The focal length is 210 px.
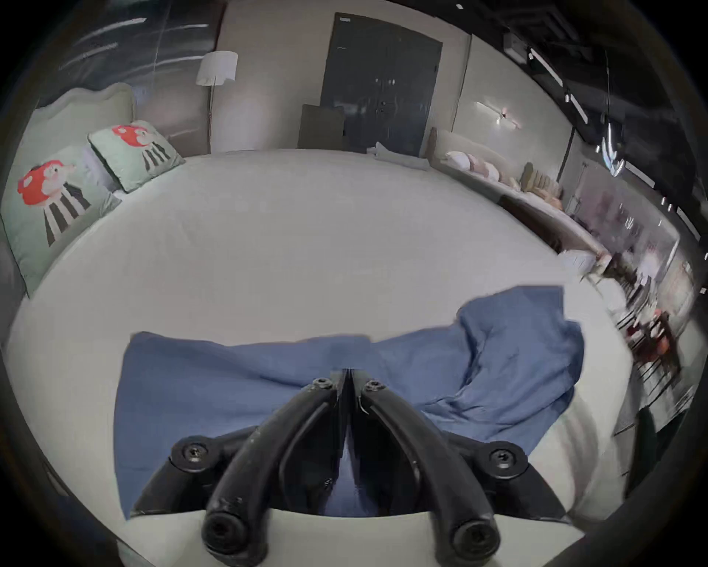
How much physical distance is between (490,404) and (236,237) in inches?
13.73

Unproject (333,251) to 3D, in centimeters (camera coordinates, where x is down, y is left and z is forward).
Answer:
(-4.1, 2.7, 26.5)

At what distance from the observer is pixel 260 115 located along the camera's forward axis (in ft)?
5.779

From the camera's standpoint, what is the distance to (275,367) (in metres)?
0.135

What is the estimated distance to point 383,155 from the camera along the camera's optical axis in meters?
0.921

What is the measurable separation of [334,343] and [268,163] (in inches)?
29.61

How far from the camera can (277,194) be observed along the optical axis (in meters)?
0.395

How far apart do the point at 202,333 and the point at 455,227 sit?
465mm

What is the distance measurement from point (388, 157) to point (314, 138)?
0.962m

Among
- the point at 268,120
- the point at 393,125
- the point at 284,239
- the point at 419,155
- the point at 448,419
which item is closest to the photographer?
the point at 448,419

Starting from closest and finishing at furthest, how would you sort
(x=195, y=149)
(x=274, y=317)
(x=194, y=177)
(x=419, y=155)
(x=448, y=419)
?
1. (x=448, y=419)
2. (x=274, y=317)
3. (x=194, y=177)
4. (x=195, y=149)
5. (x=419, y=155)

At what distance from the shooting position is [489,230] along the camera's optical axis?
0.460 metres

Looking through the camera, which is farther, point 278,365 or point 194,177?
point 194,177

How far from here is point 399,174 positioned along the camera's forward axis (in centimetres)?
75.1

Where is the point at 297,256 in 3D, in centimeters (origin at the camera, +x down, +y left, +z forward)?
(-3.2, 6.9, 24.5)

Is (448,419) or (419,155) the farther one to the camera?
(419,155)

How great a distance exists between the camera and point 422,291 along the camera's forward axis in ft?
0.764

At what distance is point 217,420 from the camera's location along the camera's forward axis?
0.103 metres

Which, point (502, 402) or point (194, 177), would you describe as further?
point (194, 177)

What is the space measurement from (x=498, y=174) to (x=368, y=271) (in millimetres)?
3343

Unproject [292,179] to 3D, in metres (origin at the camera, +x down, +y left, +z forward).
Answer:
(-0.272, 0.163, 0.493)

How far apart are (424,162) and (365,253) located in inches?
39.15

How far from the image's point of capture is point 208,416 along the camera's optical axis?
0.102 metres
